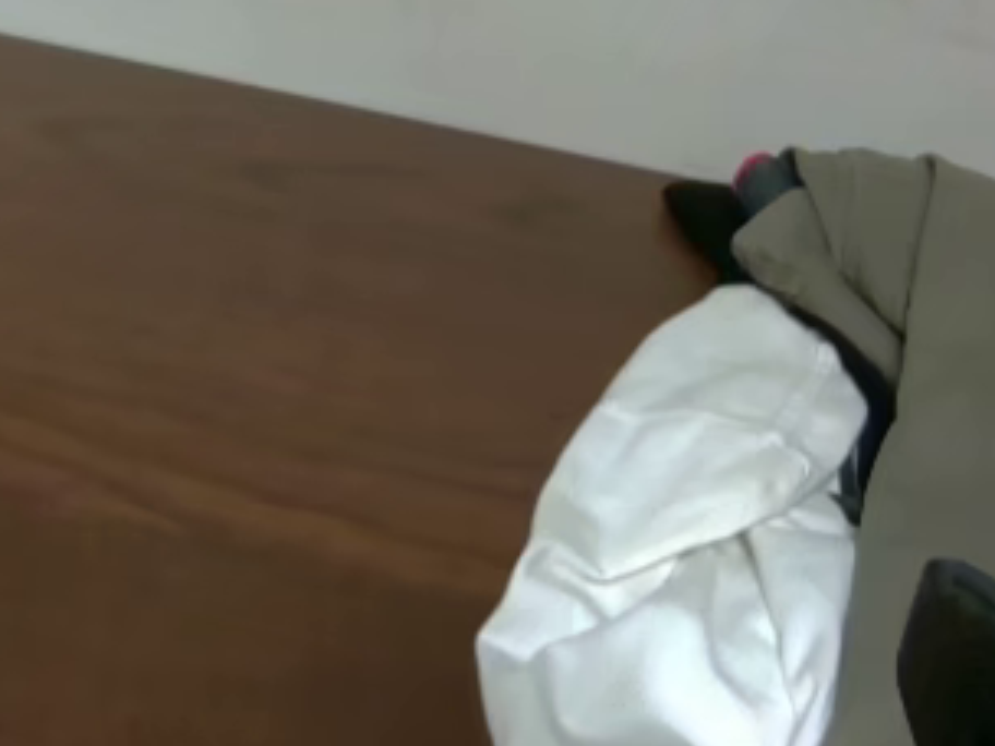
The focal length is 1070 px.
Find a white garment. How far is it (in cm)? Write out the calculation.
Location: (662, 629)
Edge pixels: (529, 549), (846, 598)
Apparent span = sqrt((846 - 529)^2 + (598 - 549)^2) = 321 px
Real span: about 8.9 cm
Depth = focal length * real span / apparent span = 1070 * 8.9 / 321 = 29.7 cm
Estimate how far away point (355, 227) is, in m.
0.50
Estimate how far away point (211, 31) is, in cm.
62.0
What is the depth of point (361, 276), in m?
0.47
